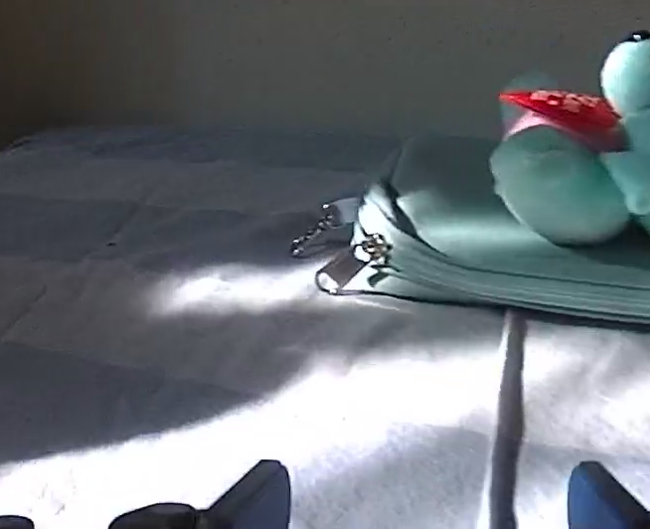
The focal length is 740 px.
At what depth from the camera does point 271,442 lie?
0.213 metres

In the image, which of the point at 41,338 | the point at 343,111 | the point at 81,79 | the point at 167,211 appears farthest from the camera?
the point at 81,79

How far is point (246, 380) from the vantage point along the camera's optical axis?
24.0cm

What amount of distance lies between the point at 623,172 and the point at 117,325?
0.621 feet

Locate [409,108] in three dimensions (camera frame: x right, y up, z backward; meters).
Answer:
(0.048, 0.091, -0.427)

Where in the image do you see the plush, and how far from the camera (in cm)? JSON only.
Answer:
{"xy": [649, 162], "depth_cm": 21.6}

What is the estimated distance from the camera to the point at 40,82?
51.6 centimetres

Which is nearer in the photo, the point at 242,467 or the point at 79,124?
the point at 242,467

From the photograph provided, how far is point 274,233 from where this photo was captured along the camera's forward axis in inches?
13.01

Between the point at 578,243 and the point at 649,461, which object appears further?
the point at 578,243

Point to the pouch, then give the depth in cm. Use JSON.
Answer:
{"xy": [604, 262], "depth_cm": 24.8}

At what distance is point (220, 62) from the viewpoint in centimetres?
45.7

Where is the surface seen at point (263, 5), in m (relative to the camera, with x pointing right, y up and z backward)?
(-0.040, 0.155, -0.428)

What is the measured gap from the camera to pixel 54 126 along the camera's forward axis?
20.30 inches

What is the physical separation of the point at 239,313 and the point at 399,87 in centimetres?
20.4

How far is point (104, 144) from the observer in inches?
18.30

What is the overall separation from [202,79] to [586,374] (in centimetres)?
33.2

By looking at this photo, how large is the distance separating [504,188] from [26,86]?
1.377ft

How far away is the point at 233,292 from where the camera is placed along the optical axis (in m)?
0.289
